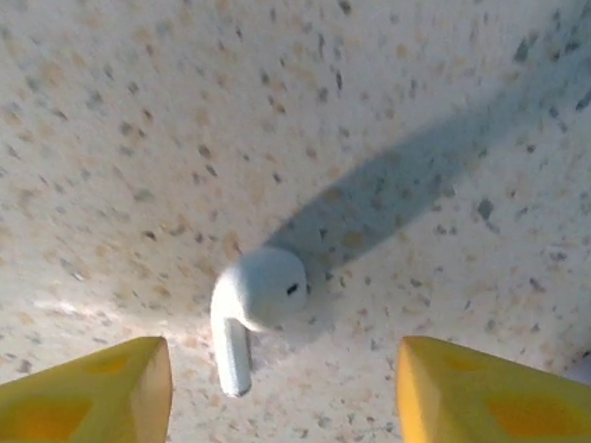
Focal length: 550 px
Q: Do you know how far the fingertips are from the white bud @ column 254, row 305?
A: 1.2 cm.
